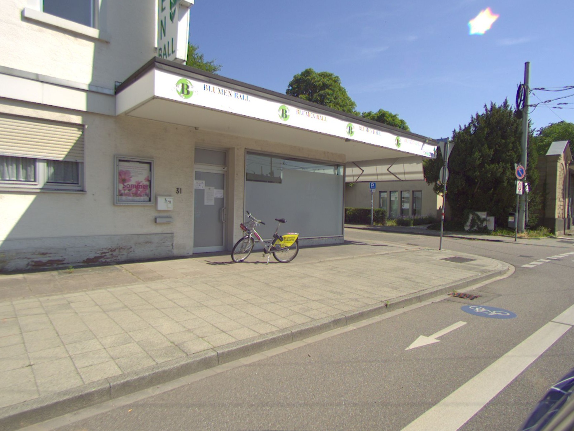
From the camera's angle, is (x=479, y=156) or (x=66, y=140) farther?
(x=479, y=156)

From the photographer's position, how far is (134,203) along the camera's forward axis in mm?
7634

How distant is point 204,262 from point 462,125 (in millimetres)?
19645

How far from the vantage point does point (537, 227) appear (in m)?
21.1

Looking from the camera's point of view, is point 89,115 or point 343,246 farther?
point 343,246

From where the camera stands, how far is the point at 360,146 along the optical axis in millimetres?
11067

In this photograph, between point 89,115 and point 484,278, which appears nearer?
point 89,115

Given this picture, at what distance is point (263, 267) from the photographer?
778cm

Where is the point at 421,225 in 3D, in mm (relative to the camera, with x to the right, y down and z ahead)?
(8708, 614, 23364)

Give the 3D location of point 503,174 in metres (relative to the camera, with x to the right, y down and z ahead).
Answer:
(12.02, -2.20, 20.14)

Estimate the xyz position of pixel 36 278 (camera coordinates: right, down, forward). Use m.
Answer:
(-4.21, 1.01, 5.87)

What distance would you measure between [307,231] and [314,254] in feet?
6.14

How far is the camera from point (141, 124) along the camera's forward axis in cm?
778

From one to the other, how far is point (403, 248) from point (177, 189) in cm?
750

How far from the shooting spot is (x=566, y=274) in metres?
8.60

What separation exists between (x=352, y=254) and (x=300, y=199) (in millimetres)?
2331

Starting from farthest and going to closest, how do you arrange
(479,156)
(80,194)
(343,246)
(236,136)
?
(479,156) > (343,246) > (236,136) > (80,194)

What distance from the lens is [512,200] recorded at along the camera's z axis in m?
18.6

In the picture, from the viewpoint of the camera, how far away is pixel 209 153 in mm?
9241

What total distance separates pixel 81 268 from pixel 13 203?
163 centimetres

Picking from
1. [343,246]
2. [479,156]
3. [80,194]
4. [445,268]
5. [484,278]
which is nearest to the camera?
[80,194]

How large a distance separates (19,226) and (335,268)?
20.6ft

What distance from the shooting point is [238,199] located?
9581 millimetres
